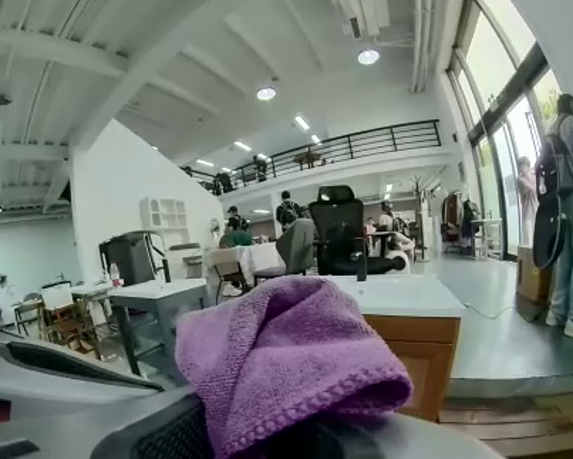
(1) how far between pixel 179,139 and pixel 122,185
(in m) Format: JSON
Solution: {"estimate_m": 5.28}
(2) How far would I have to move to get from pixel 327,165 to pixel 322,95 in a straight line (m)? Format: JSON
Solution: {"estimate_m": 2.16}
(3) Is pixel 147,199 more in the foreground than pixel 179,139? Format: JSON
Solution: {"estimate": true}
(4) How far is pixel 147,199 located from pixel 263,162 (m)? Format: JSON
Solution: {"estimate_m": 4.47}
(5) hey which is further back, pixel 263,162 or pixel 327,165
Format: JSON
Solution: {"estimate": "pixel 263,162"}
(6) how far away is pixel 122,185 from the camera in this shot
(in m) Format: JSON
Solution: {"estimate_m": 3.26}
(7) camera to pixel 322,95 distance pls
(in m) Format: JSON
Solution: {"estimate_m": 6.30}
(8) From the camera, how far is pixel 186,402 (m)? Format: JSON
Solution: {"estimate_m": 0.06}
